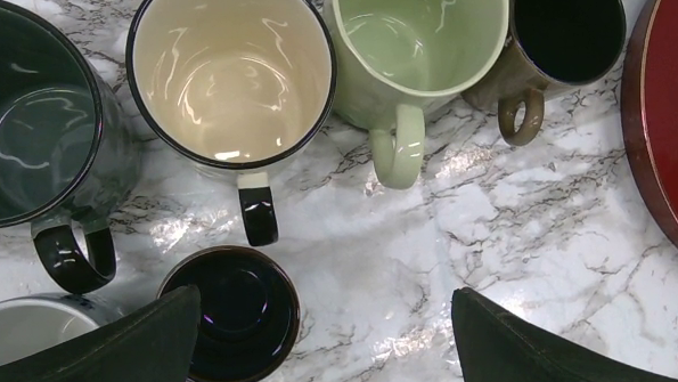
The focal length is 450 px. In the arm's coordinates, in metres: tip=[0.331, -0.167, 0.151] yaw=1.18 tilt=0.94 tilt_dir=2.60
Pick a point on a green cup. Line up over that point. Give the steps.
Green cup: pixel (417, 31)
Spot straight below the gripper: (291, 283)
Gap right in the picture ~ 0.081 m
Gap up in the picture ~ 0.163 m
Picture right, in the arm's axes = (cos(yaw), sin(yaw)) = (cos(1.18), sin(1.18)) = (0.381, 0.925)
Picture up, in the arm's axes = (-sin(yaw), cos(yaw)) = (-0.925, 0.381)
Move = gap right * picture right + gap up * picture up = 0.081 * (0.381, 0.925) + 0.163 * (-0.925, 0.381) = (-0.120, 0.137) m
Goal = tip + move = (0.331, -0.167) + (-0.120, 0.137) = (0.211, -0.030) m
Distance to move = sqrt((-0.120)**2 + 0.137**2) = 0.182 m
Lined up before moving (within 0.02 m)? 0.182 >= 0.02, so no
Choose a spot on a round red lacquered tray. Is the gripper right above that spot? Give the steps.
Round red lacquered tray: pixel (663, 82)
Spot straight below the gripper: (291, 283)
Gap right in the picture ~ 0.278 m
Gap up in the picture ~ 0.147 m
Picture right, in the arm's axes = (cos(yaw), sin(yaw)) = (cos(1.18), sin(1.18)) = (0.381, 0.925)
Picture up, in the arm's axes = (-sin(yaw), cos(yaw)) = (-0.925, 0.381)
Move = gap right * picture right + gap up * picture up = 0.278 * (0.381, 0.925) + 0.147 * (-0.925, 0.381) = (-0.030, 0.313) m
Goal = tip + move = (0.331, -0.167) + (-0.030, 0.313) = (0.301, 0.146) m
Distance to move = sqrt((-0.030)**2 + 0.313**2) = 0.314 m
Lined up (within 0.02 m)? 0.314 >= 0.02, so no
